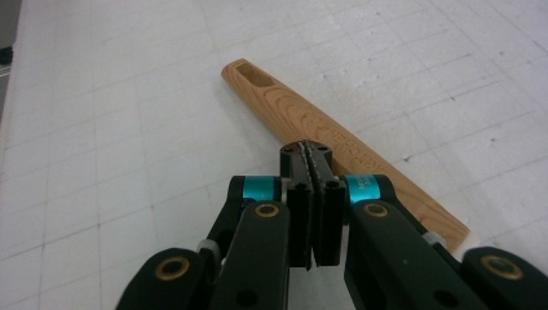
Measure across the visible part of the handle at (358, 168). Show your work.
Physical size ≈ 12.4 cm
Edges: (222, 69), (462, 243)
Apparent size = sqrt((462 - 222)^2 + (243 - 69)^2) = 296 px
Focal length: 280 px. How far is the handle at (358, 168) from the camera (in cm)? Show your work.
Depth = focal length * physical size / apparent size = 280 * 12.4 / 296 = 11.7 cm
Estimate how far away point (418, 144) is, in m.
0.121
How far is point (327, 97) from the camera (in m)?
0.138
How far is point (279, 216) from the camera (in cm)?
6.6
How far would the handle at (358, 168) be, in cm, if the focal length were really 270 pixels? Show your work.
Depth = focal length * physical size / apparent size = 270 * 12.4 / 296 = 11.3 cm
